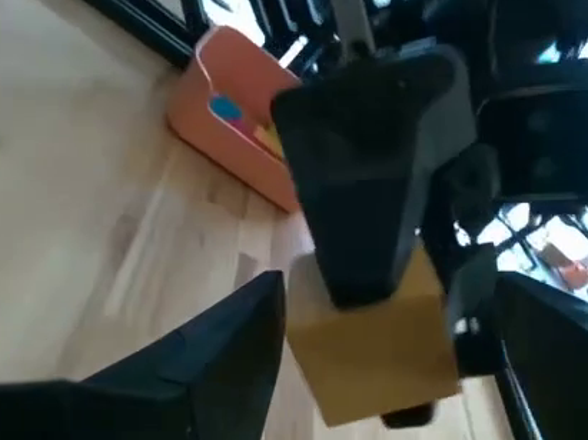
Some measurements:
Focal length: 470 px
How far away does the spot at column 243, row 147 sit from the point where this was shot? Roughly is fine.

46 cm

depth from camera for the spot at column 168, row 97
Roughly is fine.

50 cm

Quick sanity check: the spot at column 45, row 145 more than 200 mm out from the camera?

yes

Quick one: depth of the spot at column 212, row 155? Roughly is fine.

47 cm

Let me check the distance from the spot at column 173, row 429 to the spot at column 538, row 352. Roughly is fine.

6 cm

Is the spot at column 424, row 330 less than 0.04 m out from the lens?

no

